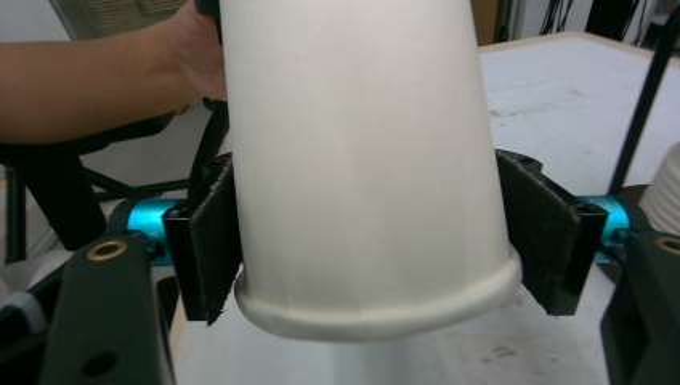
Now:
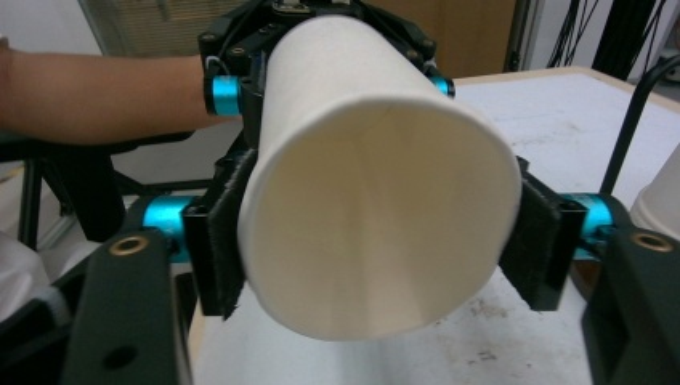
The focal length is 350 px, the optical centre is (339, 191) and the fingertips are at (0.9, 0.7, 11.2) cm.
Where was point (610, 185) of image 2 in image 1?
[629, 153]
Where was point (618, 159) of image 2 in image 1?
[637, 127]
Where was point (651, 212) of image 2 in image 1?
out of view
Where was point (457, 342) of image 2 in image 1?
[469, 337]
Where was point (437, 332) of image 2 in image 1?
[444, 328]
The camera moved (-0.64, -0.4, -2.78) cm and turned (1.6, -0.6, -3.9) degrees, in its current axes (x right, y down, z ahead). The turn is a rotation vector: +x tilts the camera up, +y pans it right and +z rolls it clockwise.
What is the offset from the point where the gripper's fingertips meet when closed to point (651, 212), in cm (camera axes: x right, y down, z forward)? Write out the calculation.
Same point in image 1: out of view, so can't triangulate
Estimated depth ≈ 18.8 cm
Right of the camera ≈ 17.0 cm
Down from the camera ≈ 1.1 cm
From the fingertips = (right, down, depth) − fingertips = (17.0, 1.1, 18.8) − (0.9, 0.7, 11.2) = (16.1, 0.4, 7.6) cm
If I closed now, would that point be between the fingertips? no
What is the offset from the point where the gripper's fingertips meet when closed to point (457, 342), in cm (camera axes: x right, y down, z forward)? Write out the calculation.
Same point in image 1: (469, 337)
Lens distortion: small
Without the rotation = (469, 337) rotated by (-1.6, 0.6, 3.9) degrees = (464, 358)
Disparity in y = 358 − 342 = 16 px
Pixels from centre = 358 − 191 = 167 px
Depth = (focal length × move down − pixels from centre × move ahead) ÷ disparity = (350 × (-0.4) − 167 × (-2.78)) ÷ 16 = (-140 − (-464.26)) ÷ 16 = 324.26 ÷ 16 = 20.3 cm
Right of the camera = (x − centre x) × depth ÷ focal length = (457 − 339) × 20.3 ÷ 350 = 6.8 cm
Down from the camera = (y − centre y) × depth ÷ focal length = (342 − 191) × 20.3 ÷ 350 = 8.8 cm
From the fingertips = (right, down, depth) − fingertips = (6.8, 8.8, 20.3) − (0.9, 0.7, 11.2) = (5.9, 8.1, 9.1) cm
If I closed now, would that point be between the fingertips? no
